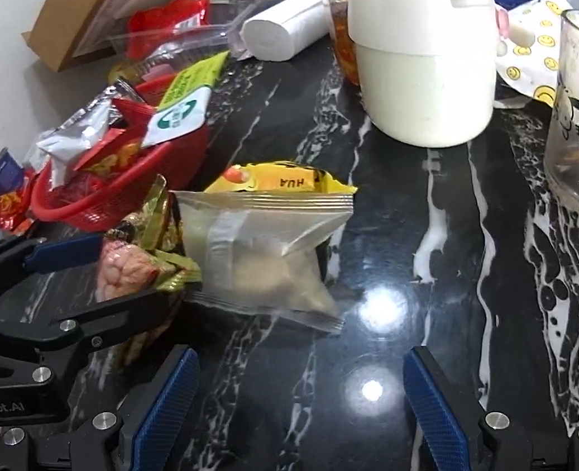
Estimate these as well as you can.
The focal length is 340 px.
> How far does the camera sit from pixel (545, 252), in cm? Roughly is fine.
approximately 15 cm
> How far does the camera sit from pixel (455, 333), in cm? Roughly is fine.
approximately 14 cm
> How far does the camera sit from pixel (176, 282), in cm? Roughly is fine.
approximately 15 cm
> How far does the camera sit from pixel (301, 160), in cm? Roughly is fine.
approximately 25 cm
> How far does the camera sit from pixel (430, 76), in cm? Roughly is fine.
approximately 17 cm
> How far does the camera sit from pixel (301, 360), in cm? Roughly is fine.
approximately 16 cm
